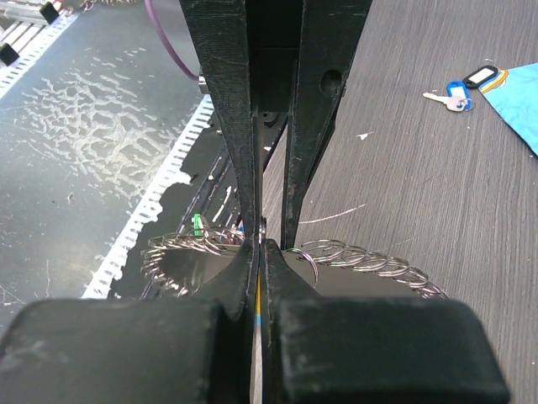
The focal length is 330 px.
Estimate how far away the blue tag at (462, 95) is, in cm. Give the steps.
True size ≈ 4.4 cm
Edge pixels: (449, 82), (472, 105)
Size in pixels = sqrt((472 - 449)^2 + (105 - 82)^2) = 33 px
Depth = focal length * true size / size in pixels = 330 * 4.4 / 33 = 44.0 cm
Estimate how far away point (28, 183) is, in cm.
44.5
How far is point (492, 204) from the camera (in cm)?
35.6
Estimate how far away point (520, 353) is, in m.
0.292
